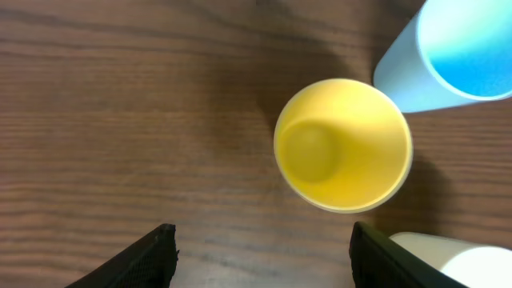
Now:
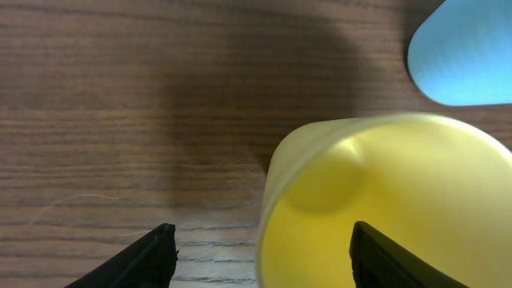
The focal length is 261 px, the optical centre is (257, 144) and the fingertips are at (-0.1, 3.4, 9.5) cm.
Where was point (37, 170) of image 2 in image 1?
[127, 151]
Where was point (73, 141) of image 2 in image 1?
[150, 132]
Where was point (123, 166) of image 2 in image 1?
[182, 149]
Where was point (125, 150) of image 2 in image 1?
[183, 138]
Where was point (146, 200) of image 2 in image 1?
[197, 171]
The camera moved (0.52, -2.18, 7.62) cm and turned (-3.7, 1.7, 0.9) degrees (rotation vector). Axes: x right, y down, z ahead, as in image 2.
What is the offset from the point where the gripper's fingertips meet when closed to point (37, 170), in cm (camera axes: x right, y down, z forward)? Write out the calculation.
In image 1: (127, 151)
Lens distortion: small
With the camera's turn undone = (127, 151) rotated by (3.7, -1.7, -0.9) degrees = (117, 136)
Parallax in x = 117 - 37 = 80 px
Pixels from centre = 117 - 257 = -140 px
Depth = (focal length * move right - pixels from centre * move ahead) / parallax = (261 * 0.52 - (-140) * 7.62) / 80 = (135.72 - (-1066.8)) / 80 = 1202.52 / 80 = 15.0 cm
Right of the camera ~ -12.9 cm
Down from the camera ~ 1.5 cm
Offset = (right, down, depth) - fingertips = (-12.9, 1.5, 15.0) - (-0.1, 3.4, 9.5) = (-12.8, -1.9, 5.5) cm
Is that point where the fingertips would close? no
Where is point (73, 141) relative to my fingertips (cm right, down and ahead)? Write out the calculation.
In image 1: (150, 132)
Lens distortion: small
With the camera's turn undone = (150, 132) rotated by (3.7, -1.7, -0.9) degrees = (140, 117)
Parallax in x = 140 - 73 = 67 px
Pixels from centre = 140 - 257 = -117 px
Depth = (focal length * move right - pixels from centre * move ahead) / parallax = (261 * 0.52 - (-117) * 7.62) / 67 = (135.72 - (-891.54)) / 67 = 1027.26 / 67 = 15.3 cm
Right of the camera = (x - centre x) * depth / focal length = (73 - 257) * 15.3 / 261 = -10.8 cm
Down from the camera = (y - centre y) * depth / focal length = (141 - 144) * 15.3 / 261 = -0.2 cm
Offset = (right, down, depth) - fingertips = (-10.8, -0.2, 15.3) - (-0.1, 3.4, 9.5) = (-10.7, -3.6, 5.8) cm
Is that point where the fingertips would close? no
